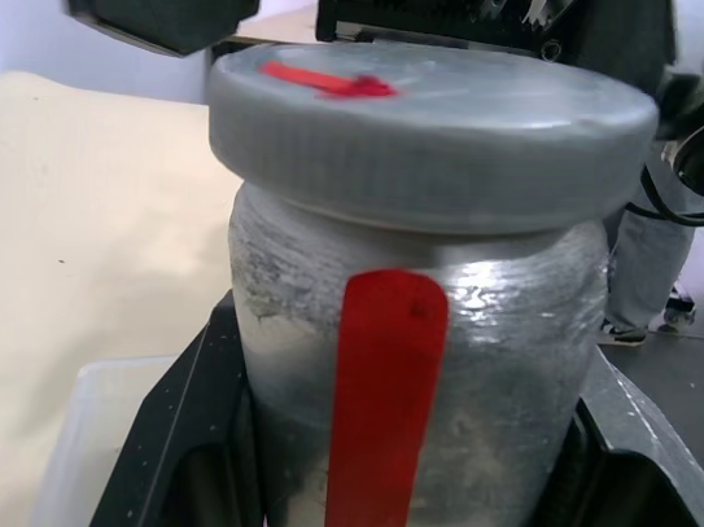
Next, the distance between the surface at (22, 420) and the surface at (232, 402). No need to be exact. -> Roughly 9 inches in a straight line.
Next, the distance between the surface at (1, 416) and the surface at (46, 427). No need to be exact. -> Roughly 1 inch in a straight line.
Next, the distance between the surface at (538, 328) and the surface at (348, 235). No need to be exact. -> Roughly 1 inch in a straight line.
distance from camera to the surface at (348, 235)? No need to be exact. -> About 2 inches from the camera.
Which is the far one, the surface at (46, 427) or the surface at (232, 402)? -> The farther one is the surface at (46, 427).
